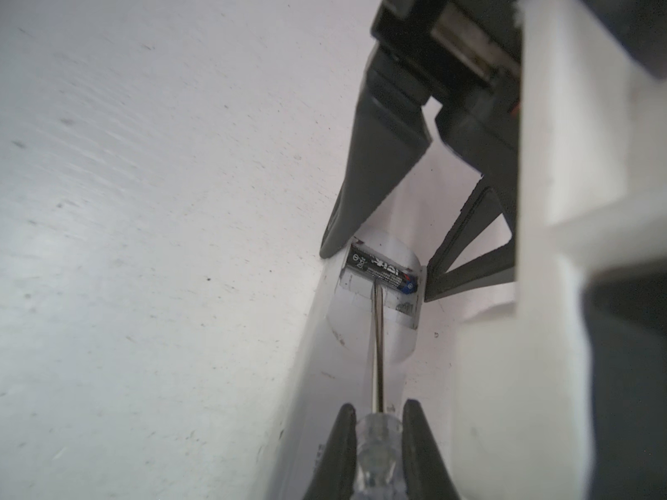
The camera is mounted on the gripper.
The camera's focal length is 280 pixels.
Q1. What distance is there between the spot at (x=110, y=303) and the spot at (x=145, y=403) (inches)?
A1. Around 1.4 inches

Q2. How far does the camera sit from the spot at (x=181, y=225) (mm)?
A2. Around 121 millimeters

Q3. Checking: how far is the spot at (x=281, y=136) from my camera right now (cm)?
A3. Around 14.7 centimeters

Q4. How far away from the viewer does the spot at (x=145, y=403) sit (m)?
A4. Around 0.104 meters

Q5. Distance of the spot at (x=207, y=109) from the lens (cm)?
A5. Around 13.4 centimeters

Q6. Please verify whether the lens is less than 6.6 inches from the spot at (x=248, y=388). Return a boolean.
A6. True

